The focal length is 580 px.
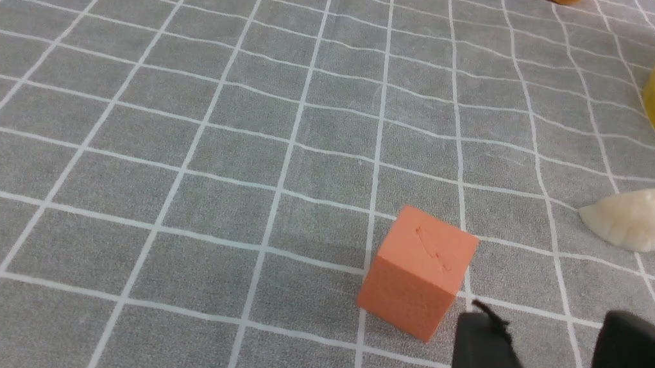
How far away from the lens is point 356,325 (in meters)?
0.240

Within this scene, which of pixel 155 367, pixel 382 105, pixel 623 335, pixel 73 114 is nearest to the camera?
pixel 623 335

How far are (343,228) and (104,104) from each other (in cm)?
13.9

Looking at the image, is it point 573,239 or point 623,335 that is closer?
point 623,335

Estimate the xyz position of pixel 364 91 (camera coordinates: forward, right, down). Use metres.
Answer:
(0.367, 0.023, -0.058)

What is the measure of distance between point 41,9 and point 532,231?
0.310 metres

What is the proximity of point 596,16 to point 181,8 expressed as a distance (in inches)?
14.63

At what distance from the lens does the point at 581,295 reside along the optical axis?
285mm

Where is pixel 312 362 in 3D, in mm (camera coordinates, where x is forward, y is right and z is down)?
(222, -6, 69)

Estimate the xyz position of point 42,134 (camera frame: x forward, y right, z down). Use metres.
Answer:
(0.275, -0.134, -0.023)

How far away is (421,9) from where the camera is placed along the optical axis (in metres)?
0.472

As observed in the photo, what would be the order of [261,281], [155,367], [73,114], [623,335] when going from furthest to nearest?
[73,114], [261,281], [155,367], [623,335]

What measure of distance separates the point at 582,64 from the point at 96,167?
0.370 meters

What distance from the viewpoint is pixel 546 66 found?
17.48 inches

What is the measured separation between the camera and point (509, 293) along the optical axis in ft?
0.900

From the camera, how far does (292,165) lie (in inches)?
11.86

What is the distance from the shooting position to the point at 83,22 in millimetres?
349

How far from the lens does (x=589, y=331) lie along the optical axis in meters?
0.269

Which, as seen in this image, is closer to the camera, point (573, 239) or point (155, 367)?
point (155, 367)

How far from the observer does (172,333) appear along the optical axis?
0.216 m

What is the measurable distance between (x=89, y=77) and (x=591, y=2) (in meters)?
0.461

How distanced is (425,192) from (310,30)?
0.158 meters

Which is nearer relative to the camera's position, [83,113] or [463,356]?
[463,356]
